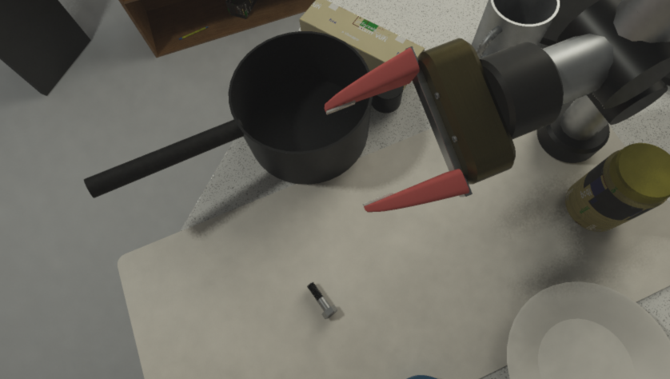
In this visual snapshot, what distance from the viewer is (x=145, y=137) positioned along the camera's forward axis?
1604mm

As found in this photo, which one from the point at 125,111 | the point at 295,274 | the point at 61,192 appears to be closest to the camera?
the point at 295,274

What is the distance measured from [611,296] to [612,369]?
3.02 inches

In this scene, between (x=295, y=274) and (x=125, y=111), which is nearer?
(x=295, y=274)

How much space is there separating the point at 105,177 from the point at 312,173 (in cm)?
22.4

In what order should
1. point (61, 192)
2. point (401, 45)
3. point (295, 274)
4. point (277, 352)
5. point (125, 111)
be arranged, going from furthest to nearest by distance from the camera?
point (125, 111) > point (61, 192) > point (401, 45) > point (295, 274) > point (277, 352)

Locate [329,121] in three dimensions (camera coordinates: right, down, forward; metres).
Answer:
(-0.007, -0.094, 0.590)

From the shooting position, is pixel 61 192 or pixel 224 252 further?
pixel 61 192

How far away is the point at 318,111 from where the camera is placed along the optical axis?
0.596 meters

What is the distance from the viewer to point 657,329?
0.463 m

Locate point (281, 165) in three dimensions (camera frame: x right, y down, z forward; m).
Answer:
(-0.064, -0.028, 0.513)

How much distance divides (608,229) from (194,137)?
49.1 centimetres

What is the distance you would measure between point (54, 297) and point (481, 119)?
1.544 m

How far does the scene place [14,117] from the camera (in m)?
1.658

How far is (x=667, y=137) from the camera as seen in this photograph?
0.570 meters

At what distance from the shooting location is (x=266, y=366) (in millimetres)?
482

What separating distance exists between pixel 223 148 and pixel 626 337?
1.359 metres

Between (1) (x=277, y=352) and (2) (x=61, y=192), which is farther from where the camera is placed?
(2) (x=61, y=192)

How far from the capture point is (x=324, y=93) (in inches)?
23.90

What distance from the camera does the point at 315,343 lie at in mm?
489

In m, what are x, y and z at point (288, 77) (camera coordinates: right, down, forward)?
(-0.066, -0.158, 0.605)

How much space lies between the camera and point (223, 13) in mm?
1798

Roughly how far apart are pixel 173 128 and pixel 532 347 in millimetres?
1464
